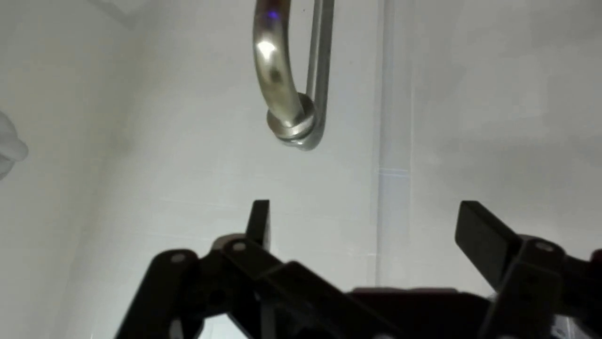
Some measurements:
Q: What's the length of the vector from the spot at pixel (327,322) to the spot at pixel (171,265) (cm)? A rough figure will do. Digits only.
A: 5
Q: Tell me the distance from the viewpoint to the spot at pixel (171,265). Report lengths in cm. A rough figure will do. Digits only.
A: 10
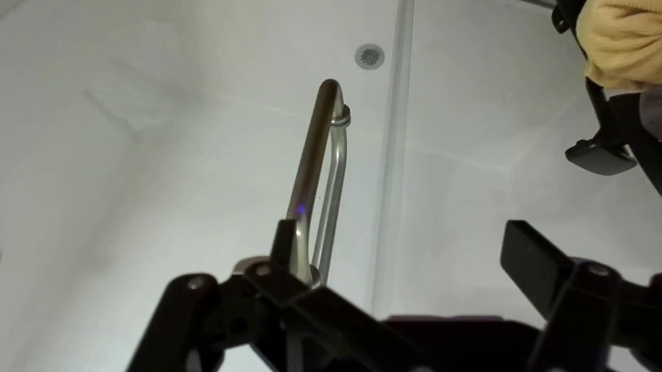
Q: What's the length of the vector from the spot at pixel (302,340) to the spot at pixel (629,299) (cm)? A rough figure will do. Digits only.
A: 10
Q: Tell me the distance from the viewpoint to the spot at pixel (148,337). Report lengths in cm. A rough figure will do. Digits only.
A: 9
